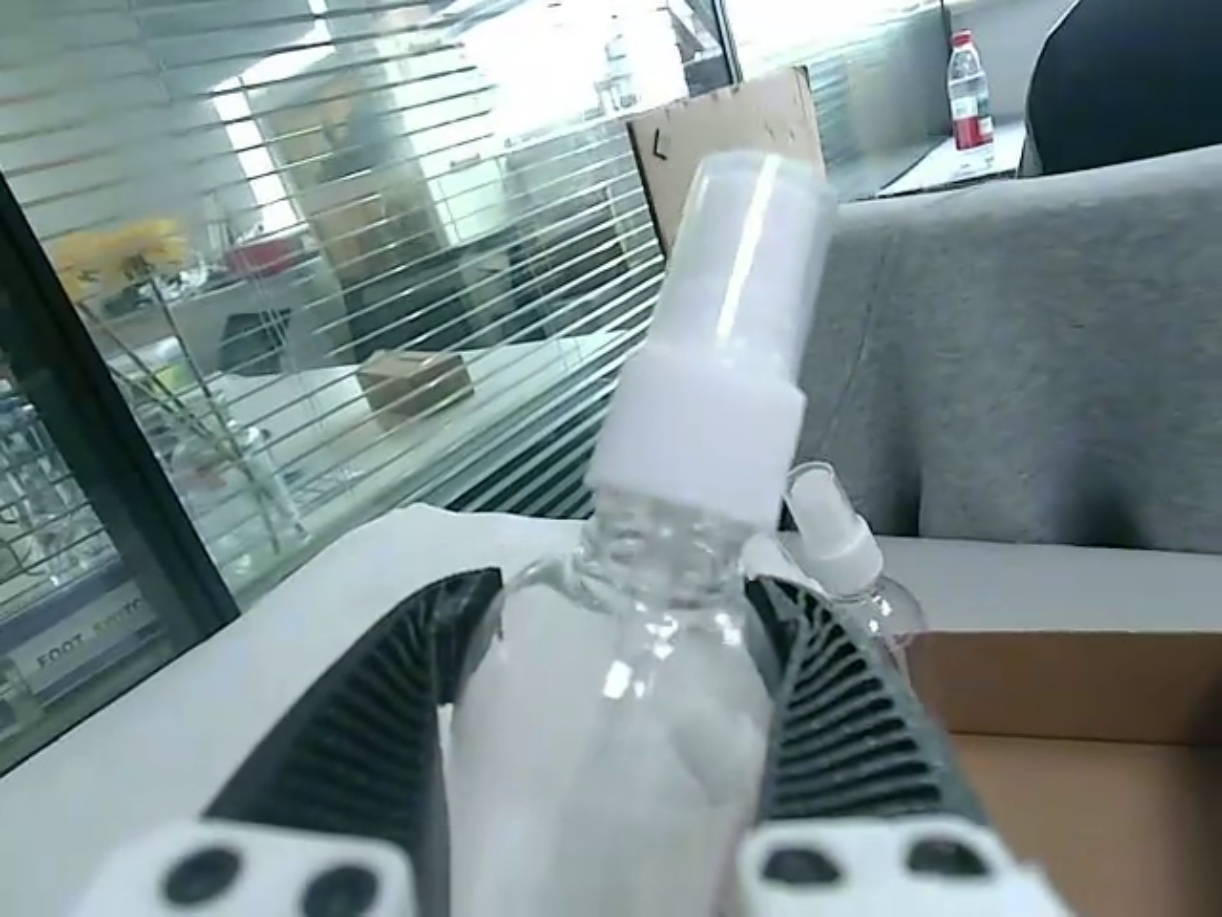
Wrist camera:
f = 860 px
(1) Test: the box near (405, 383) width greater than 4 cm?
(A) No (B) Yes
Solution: (B)
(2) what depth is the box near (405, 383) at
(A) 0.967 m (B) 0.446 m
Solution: (A)
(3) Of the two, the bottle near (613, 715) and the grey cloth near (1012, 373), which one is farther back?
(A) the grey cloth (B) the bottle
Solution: (A)
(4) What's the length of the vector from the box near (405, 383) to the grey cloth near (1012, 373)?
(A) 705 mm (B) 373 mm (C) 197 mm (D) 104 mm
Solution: (A)
